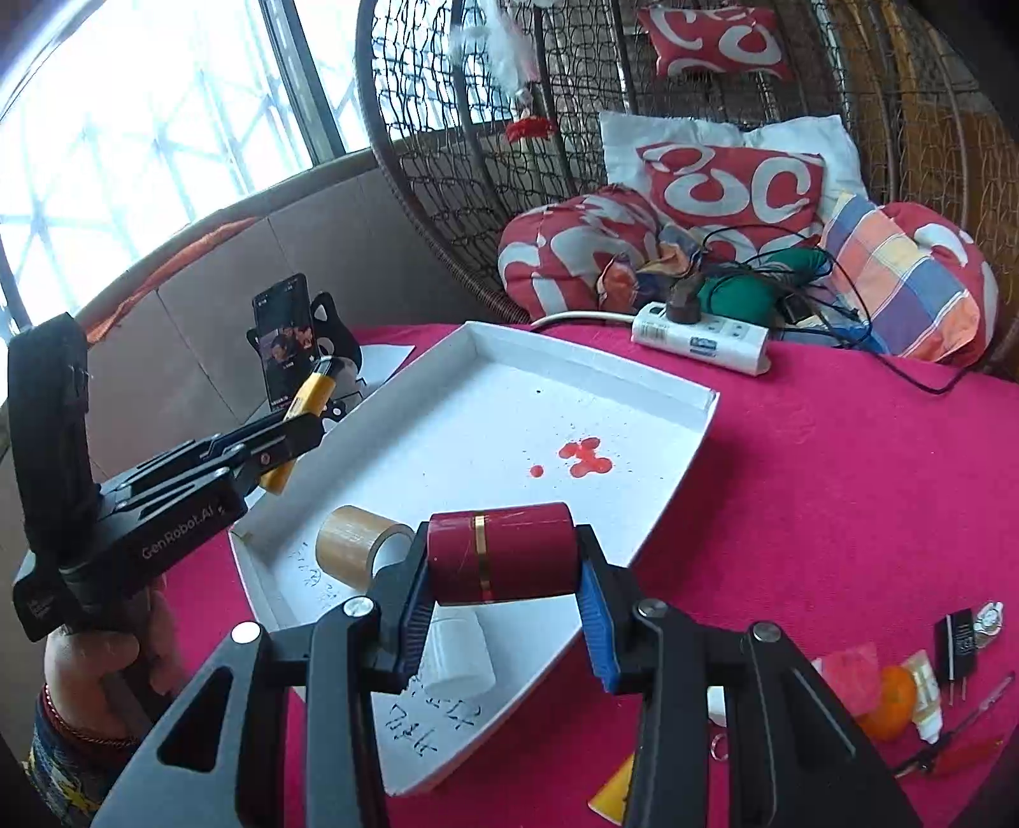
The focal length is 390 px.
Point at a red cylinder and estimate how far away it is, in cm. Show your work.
Pixel: (490, 556)
Edge pixels: (428, 561), (577, 547)
Size in pixels = √((577 − 428)² + (561 − 547)²) = 150 px
Physical size ≈ 4.1 cm
Distance = focal length × physical size / size in pixels = 390 × 4.1 / 150 = 10.7 cm
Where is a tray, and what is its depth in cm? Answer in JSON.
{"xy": [458, 429], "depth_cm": 33.1}
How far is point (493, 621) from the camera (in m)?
0.21
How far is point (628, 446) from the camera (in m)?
0.27
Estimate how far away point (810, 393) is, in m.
0.25
